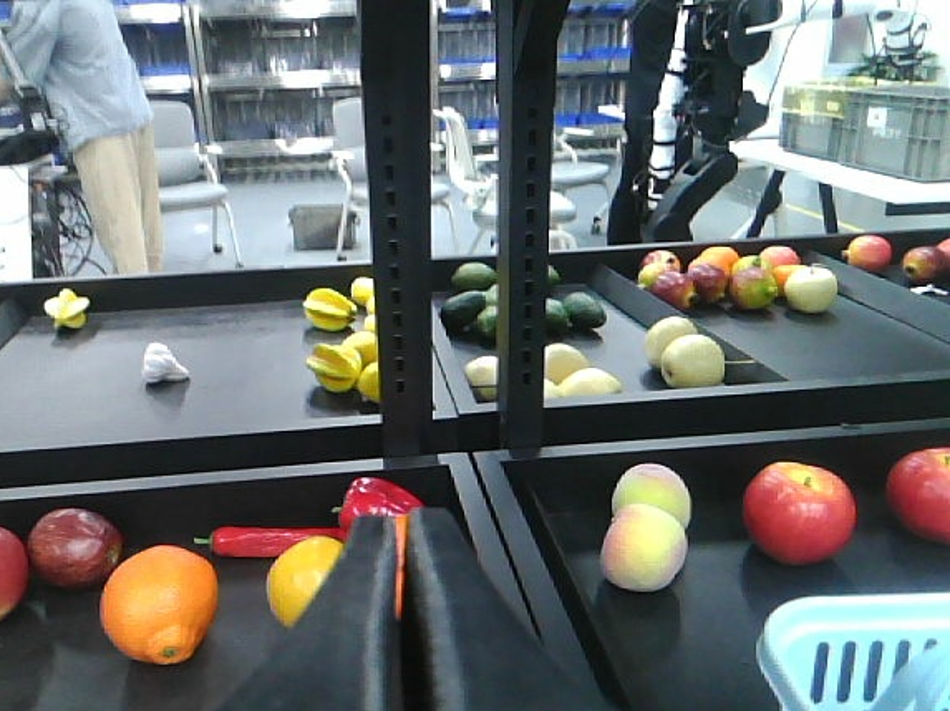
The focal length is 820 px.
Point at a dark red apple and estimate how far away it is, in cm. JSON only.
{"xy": [75, 546], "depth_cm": 76.3}
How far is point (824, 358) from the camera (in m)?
1.25
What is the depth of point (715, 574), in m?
0.78
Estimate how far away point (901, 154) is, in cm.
226.2
